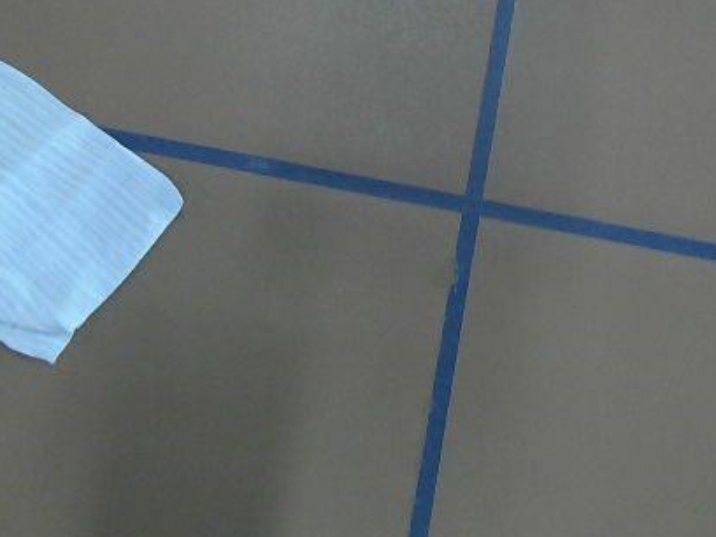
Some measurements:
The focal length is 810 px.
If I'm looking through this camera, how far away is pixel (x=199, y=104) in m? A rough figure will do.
0.45

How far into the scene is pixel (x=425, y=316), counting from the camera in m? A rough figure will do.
0.44

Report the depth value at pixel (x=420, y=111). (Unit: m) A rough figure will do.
0.45

